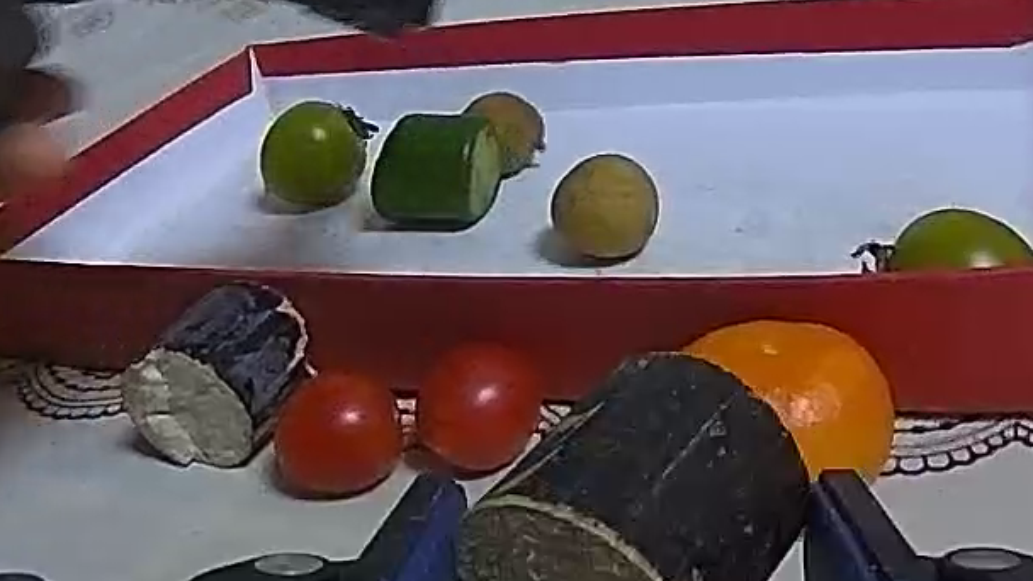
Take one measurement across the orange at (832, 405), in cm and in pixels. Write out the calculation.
Real span ≈ 3.6 cm
Edges: (747, 323), (886, 458)
Span in the image = √((886 - 747)² + (458 - 323)²) = 194 px
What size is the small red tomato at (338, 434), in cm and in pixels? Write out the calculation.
Real span ≈ 2.6 cm
Edges: (338, 372), (338, 495)
Span in the image = 495 - 372 = 123 px
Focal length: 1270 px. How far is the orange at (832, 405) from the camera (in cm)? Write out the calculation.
Distance from the camera = focal length × real span / span in the image = 1270 × 3.6 / 194 = 23.6 cm
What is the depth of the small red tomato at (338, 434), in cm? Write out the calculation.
Distance from the camera = focal length × real span / span in the image = 1270 × 2.6 / 123 = 26.8 cm
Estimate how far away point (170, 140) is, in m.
0.437
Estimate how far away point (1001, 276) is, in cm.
23.6
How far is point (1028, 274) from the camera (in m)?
0.234
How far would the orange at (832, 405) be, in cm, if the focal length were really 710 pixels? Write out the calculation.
Distance from the camera = focal length × real span / span in the image = 710 × 3.6 / 194 = 13.2 cm
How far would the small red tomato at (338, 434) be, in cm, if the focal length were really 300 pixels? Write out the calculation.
Distance from the camera = focal length × real span / span in the image = 300 × 2.6 / 123 = 6.3 cm
